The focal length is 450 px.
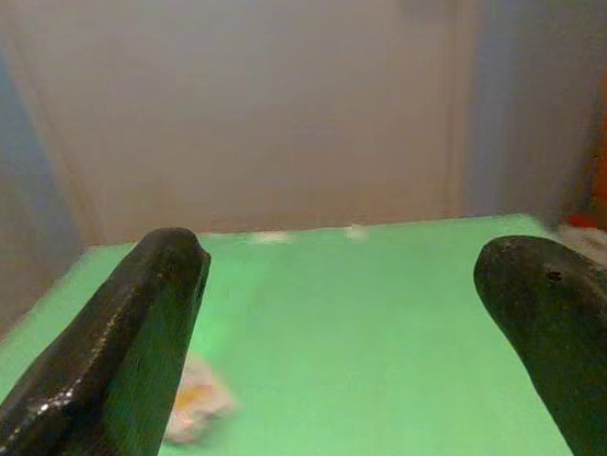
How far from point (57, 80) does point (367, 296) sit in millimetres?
777

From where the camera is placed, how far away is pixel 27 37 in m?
0.84

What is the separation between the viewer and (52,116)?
887 mm

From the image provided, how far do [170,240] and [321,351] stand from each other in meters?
0.30

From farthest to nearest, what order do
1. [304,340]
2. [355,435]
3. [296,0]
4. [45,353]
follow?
1. [296,0]
2. [304,340]
3. [355,435]
4. [45,353]

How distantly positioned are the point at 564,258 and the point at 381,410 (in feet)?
0.85

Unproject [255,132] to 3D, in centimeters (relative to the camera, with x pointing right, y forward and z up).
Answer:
(-9.7, 90.0, 19.5)

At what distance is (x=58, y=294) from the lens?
0.51 m

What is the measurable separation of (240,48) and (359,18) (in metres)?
0.23

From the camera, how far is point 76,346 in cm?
6.3

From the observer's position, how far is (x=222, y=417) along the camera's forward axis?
1.049ft

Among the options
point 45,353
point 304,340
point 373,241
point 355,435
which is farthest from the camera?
point 373,241

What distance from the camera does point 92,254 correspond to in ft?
1.94

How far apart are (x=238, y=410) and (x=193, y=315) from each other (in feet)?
0.84

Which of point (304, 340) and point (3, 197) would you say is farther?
point (3, 197)

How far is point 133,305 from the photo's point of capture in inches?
2.74

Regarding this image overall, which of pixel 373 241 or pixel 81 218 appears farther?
pixel 81 218

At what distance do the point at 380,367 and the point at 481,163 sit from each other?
0.73 meters

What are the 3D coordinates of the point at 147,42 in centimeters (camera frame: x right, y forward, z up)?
(-29.5, 83.8, 35.1)

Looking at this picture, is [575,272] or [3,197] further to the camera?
[3,197]

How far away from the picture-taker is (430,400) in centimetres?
30.9

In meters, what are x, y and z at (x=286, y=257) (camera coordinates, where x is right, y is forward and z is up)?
(-0.019, 0.507, -0.033)

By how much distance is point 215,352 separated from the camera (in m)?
0.38
